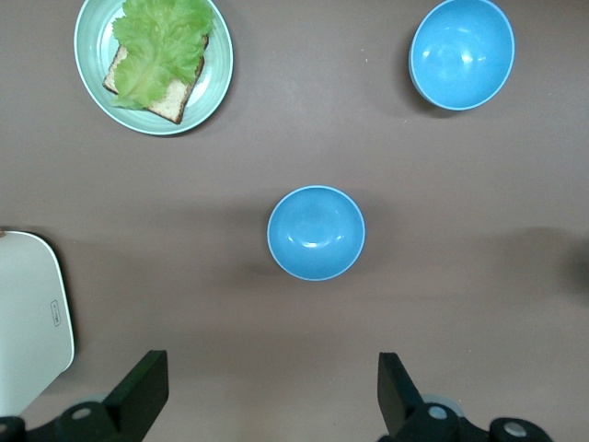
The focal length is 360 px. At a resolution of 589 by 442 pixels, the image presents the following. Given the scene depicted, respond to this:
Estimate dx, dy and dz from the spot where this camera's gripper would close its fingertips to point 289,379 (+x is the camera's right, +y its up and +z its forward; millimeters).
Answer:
(-3, -196, 429)

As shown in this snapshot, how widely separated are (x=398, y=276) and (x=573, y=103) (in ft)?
1.17

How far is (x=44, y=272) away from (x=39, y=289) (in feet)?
0.09

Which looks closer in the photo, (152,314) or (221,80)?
(221,80)

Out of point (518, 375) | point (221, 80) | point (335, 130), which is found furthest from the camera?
point (518, 375)

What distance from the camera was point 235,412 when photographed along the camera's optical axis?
1.981 ft

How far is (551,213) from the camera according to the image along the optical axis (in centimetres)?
54.7

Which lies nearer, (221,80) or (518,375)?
(221,80)

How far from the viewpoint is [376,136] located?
51.0 centimetres

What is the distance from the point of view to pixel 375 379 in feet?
1.97

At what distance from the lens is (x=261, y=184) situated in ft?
1.70

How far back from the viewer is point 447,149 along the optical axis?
0.52 metres

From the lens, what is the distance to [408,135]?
51.2 cm

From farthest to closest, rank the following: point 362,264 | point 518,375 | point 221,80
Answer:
point 518,375, point 362,264, point 221,80

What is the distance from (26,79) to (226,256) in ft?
1.18

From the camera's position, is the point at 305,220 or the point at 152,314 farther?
the point at 152,314

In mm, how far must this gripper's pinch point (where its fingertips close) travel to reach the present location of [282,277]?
389

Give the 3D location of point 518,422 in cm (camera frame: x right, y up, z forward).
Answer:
(6.1, -5.4, 9.8)

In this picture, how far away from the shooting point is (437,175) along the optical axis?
52.6 cm

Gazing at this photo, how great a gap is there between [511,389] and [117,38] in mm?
807

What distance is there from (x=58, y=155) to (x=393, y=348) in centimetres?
58.7

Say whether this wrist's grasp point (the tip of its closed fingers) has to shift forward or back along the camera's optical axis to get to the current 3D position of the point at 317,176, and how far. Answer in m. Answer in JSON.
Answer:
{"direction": "forward", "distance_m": 0.355}

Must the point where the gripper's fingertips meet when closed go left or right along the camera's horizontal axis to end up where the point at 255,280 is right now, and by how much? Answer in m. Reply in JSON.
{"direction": "left", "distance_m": 0.054}

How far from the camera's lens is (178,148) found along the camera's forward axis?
502 millimetres

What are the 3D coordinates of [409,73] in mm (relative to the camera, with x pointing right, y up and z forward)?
(156, 211, 492)

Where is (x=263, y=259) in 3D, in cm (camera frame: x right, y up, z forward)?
(-5.1, -5.2, 54.4)

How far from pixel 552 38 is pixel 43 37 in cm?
68.6
